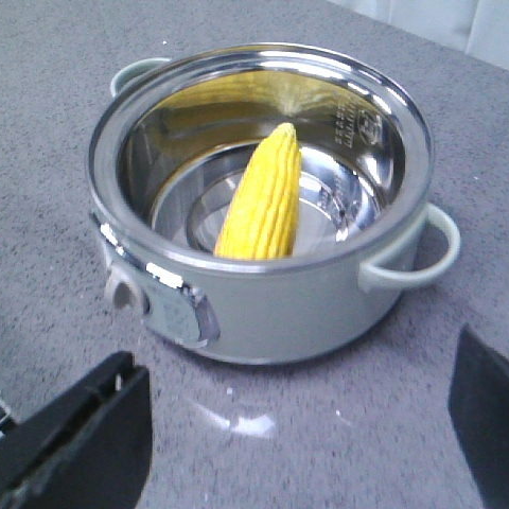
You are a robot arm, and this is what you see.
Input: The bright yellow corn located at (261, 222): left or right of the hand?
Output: left
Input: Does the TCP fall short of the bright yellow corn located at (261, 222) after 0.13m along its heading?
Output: yes
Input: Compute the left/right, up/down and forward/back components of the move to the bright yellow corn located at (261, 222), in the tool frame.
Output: left: 0.023m / down: 0.044m / forward: 0.249m
